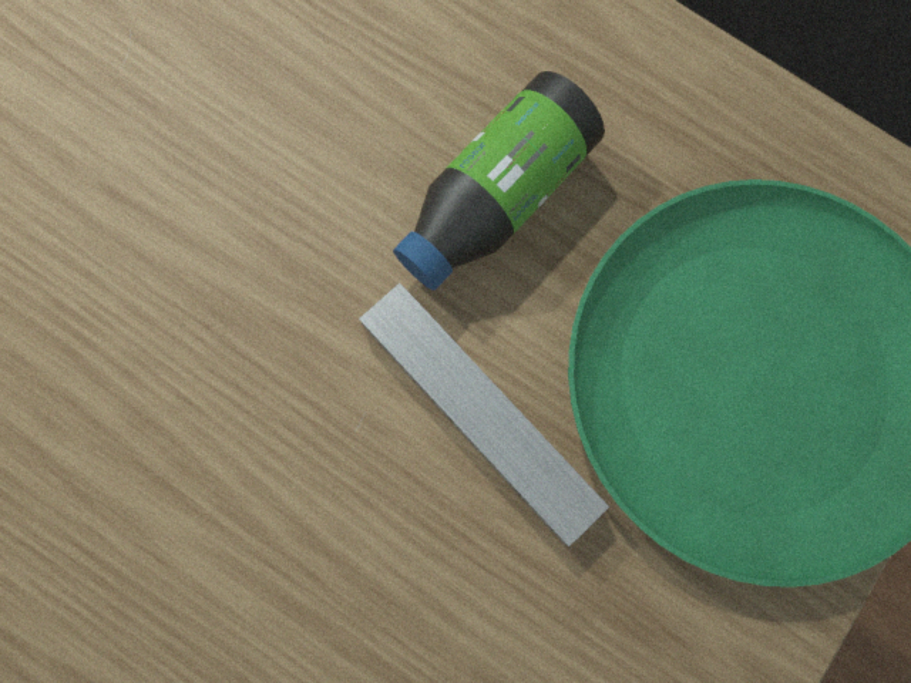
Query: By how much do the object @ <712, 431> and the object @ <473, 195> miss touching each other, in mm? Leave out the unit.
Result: 42
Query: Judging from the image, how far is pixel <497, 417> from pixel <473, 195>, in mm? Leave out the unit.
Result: 111
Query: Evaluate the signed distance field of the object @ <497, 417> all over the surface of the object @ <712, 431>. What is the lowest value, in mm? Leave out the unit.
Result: 4
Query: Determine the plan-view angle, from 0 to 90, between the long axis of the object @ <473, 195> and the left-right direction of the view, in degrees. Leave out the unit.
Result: 48
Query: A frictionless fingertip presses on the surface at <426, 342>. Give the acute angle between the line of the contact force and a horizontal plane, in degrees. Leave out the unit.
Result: 90
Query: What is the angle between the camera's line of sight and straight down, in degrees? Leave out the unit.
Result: 10
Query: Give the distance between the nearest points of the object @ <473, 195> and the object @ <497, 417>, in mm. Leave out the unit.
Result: 9
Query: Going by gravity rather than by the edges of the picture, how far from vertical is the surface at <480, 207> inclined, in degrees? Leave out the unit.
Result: 74
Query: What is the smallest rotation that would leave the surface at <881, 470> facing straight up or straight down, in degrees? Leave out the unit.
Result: 19
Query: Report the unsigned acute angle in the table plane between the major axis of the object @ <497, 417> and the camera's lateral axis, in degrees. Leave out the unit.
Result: 47
